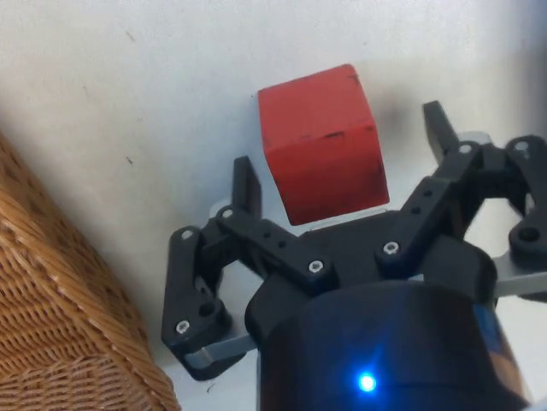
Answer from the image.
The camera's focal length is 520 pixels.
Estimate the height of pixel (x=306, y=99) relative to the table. ~0.021m
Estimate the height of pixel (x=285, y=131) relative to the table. ~0.041m
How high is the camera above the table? ~0.227m
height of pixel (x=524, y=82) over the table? ~0.000m
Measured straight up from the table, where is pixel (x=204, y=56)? ~0.000m
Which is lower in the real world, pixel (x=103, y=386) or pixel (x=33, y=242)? Pixel (x=103, y=386)
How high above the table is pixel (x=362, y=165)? ~0.052m
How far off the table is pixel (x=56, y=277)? ~0.064m
